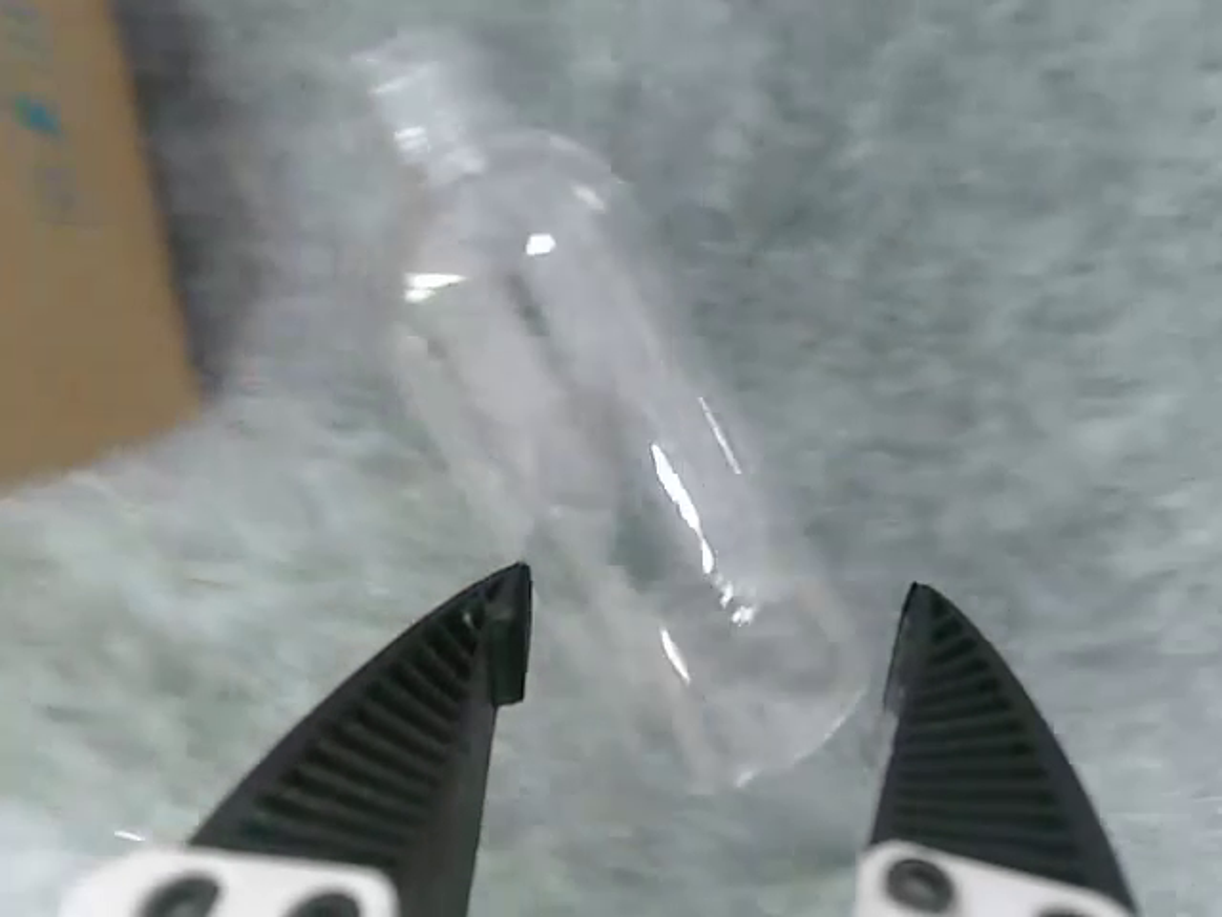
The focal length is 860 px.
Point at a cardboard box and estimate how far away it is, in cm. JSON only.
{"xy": [96, 371], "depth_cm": 11.5}
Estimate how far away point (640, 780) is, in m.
0.164
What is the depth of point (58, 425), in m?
0.106
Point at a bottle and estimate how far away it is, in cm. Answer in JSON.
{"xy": [562, 392], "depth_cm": 14.5}
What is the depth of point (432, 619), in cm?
11.6
